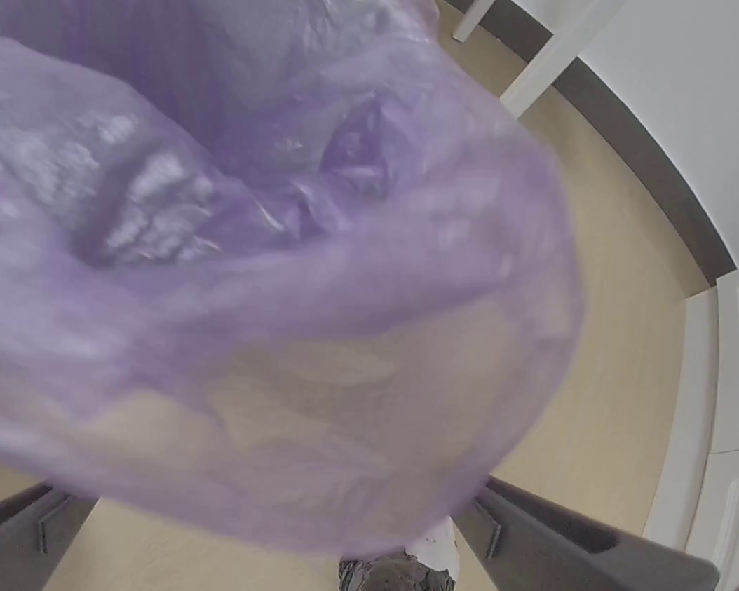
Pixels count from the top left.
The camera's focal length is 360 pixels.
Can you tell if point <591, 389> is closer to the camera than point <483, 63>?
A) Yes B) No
A
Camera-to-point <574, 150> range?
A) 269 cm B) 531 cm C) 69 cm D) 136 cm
C
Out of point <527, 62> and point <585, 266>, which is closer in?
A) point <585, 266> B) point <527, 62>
A
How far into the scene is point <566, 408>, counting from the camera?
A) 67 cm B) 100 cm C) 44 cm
C
